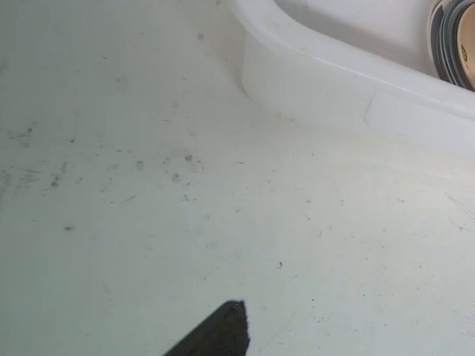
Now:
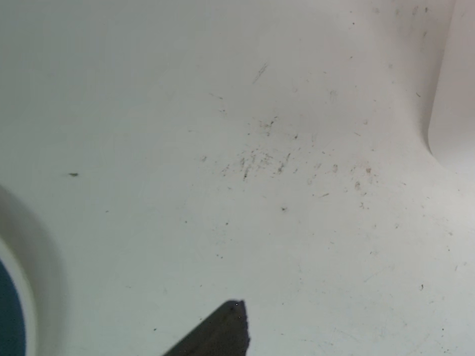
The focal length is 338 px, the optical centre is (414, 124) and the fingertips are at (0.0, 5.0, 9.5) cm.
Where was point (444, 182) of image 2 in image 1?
[293, 150]
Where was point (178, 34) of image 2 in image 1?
out of view
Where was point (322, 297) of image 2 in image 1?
[147, 312]
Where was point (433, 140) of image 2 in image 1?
[264, 106]
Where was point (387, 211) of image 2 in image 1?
[223, 196]
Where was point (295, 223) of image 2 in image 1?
[90, 240]
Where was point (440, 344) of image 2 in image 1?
[312, 315]
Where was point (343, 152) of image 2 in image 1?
[149, 145]
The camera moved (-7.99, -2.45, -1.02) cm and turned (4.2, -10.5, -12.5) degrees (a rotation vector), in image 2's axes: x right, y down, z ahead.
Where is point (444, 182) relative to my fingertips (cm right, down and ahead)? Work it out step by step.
Match in image 1: (293, 150)
Lens distortion: small
Corrected for the turn = (293, 150) rotated by (-4.2, 10.5, 12.5) degrees = (353, 154)
Parallax in x = 353 - 444 = -91 px
Pixels from centre = 353 - 414 = -61 px
Depth = (focal length * move right - pixels from centre * move ahead) / parallax = (338 * (-7.99) - (-61) * (-1.02)) / (-91) = (-2700.62 - 62.22) / (-91) = -2762.84 / (-91) = 30.4 cm
Right of the camera ≈ 2.7 cm
Down from the camera ≈ 4.8 cm
From the fingertips = (right, down, depth) - fingertips = (2.7, 4.8, 30.4) - (0.0, 5.0, 9.5) = (2.7, -0.2, 20.9) cm
Between the fingers? no
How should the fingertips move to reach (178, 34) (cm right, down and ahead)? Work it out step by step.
Match in image 1: out of view, so can't triangulate
Depth ≈ 23.4 cm
Right of the camera ≈ -16.4 cm
Down from the camera ≈ -5.8 cm
From the fingertips = (right, down, depth) - fingertips = (-16.4, -5.8, 23.4) - (0.0, 5.0, 9.5) = (-16.4, -10.8, 13.9) cm
Between the fingers? no
